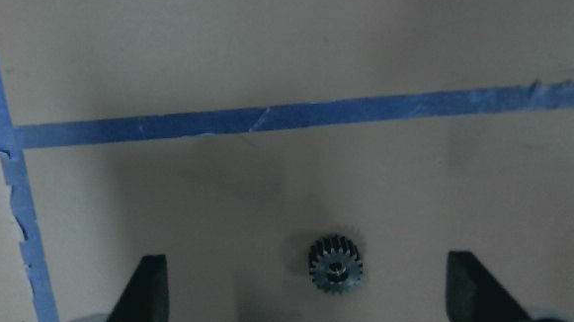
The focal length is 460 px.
To grasp the bearing gear at column 335, row 257, what opening width is needed?
(1) 2.1 centimeters
(2) 4.4 centimeters
-> 1
Camera distance of the bearing gear at column 335, row 257?
(1) 3.3 centimeters
(2) 5.9 centimeters
(3) 10.5 centimeters
(4) 18.6 centimeters
-> 4
